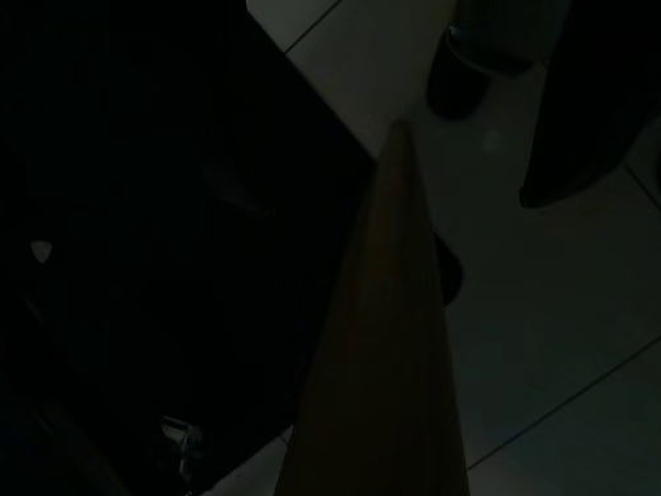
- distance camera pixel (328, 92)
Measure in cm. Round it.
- Roughly 65 cm from the viewpoint.
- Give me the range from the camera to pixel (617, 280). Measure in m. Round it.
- Roughly 0.62 m from the viewpoint.
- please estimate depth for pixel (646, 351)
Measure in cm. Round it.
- Pixel (646, 351) sits about 63 cm away.
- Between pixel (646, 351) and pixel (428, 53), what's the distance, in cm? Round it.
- Just about 46 cm.
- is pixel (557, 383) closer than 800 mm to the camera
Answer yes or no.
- Yes.
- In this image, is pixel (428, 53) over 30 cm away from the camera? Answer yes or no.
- Yes.
